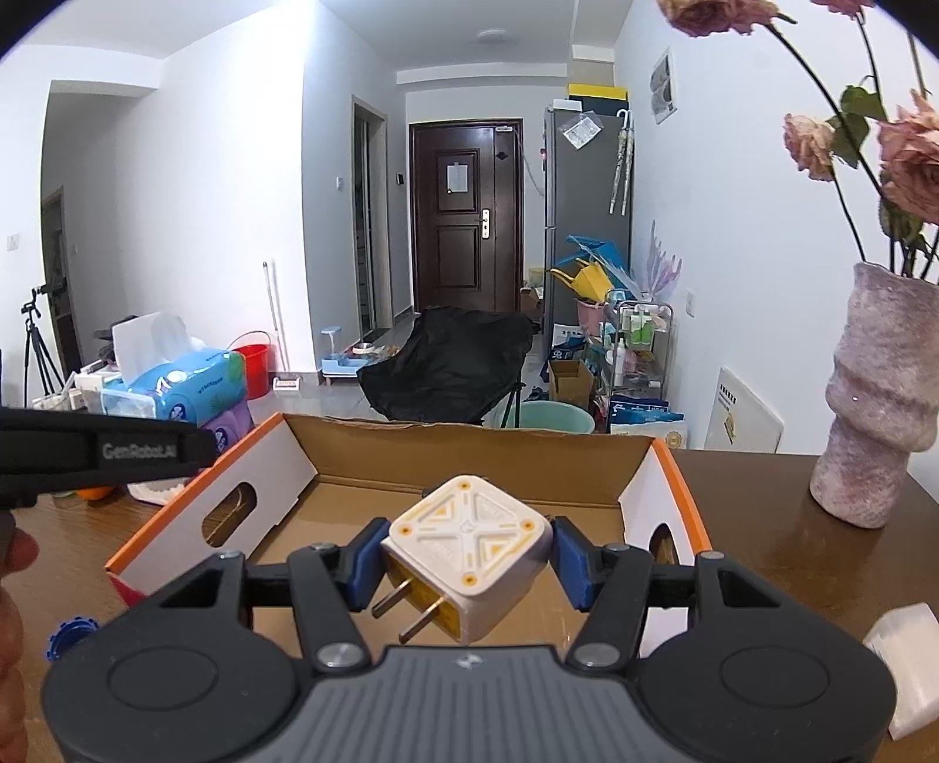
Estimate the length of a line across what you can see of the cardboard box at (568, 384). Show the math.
Actual size ~ 21.7 cm
Edge pixels: (549, 384), (593, 385)
Size in pixels = sqrt((593 - 549)**2 + (385 - 384)**2) = 44 px
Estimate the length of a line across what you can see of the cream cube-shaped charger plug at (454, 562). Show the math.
Actual size ~ 4.2 cm
Edge pixels: (403, 514), (507, 612)
Size in pixels = sqrt((507 - 403)**2 + (612 - 514)**2) = 143 px
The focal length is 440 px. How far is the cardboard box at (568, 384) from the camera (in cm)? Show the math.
Distance from the camera = focal length * actual size / size in pixels = 440 * 21.7 / 44 = 217.0 cm
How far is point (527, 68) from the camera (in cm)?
316.6
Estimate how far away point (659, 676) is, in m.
0.049
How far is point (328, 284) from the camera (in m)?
2.771
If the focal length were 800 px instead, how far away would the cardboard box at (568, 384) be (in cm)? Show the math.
Distance from the camera = focal length * actual size / size in pixels = 800 * 21.7 / 44 = 394.5 cm
